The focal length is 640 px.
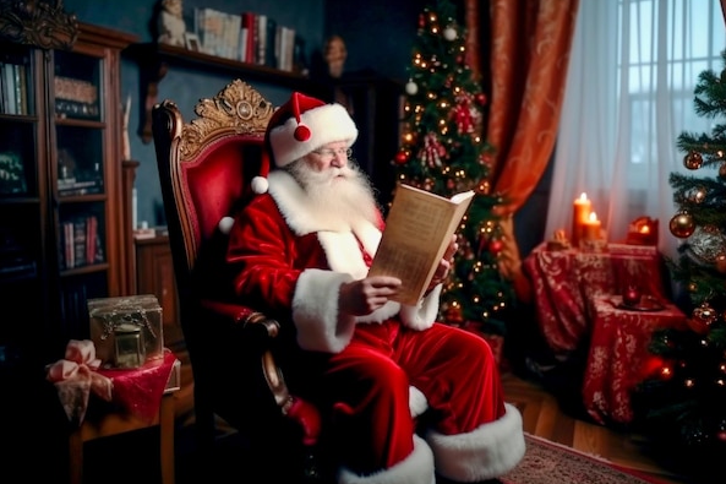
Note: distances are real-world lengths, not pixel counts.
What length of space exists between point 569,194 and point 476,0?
48.8 inches

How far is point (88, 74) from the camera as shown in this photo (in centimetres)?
285

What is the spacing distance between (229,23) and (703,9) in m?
2.54

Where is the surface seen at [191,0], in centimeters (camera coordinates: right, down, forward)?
(-101, -143, 375)

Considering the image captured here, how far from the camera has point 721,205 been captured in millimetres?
2270

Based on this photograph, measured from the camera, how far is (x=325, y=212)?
1.91 metres

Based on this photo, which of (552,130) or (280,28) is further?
(280,28)

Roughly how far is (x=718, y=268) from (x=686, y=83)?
4.01 feet

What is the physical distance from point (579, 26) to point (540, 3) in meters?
0.25

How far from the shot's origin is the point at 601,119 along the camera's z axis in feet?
11.1

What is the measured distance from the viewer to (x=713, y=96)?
219cm

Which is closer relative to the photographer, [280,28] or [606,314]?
[606,314]

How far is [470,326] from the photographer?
3.40 m

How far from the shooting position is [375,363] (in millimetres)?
1546

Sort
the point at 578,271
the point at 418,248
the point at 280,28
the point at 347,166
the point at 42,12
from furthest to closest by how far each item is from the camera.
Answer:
the point at 280,28 > the point at 578,271 > the point at 42,12 > the point at 347,166 > the point at 418,248

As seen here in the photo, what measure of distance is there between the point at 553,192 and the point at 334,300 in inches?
89.3

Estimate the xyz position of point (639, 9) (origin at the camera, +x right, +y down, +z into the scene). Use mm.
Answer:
(1393, -1171, 3206)

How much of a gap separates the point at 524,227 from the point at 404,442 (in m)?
2.49

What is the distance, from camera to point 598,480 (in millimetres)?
2161

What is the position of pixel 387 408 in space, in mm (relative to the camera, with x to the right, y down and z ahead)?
(57, 385, 1470)

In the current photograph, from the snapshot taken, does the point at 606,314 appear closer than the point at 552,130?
Yes

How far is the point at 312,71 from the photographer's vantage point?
4628 mm

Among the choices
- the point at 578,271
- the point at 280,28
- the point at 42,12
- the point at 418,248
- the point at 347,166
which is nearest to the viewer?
the point at 418,248
